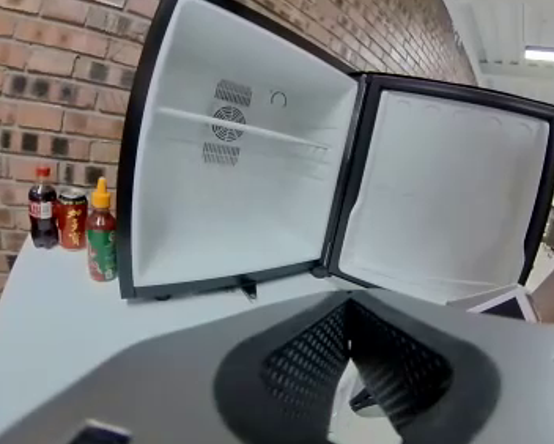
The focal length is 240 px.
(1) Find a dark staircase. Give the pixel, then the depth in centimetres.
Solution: Not found
